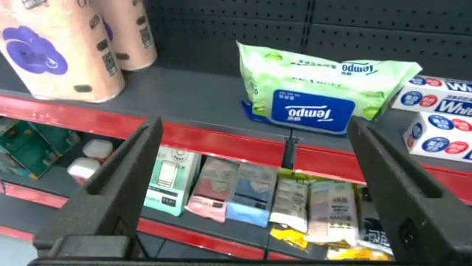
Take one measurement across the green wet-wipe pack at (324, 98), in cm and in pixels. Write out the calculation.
Real span: about 9.2 cm
Edge pixels: (321, 132), (329, 60)
Span in the image = sqrt((329 - 321)^2 + (132 - 60)^2) = 72 px
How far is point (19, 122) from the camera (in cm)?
71.5
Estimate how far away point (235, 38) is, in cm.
55.1
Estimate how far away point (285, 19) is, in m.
0.503
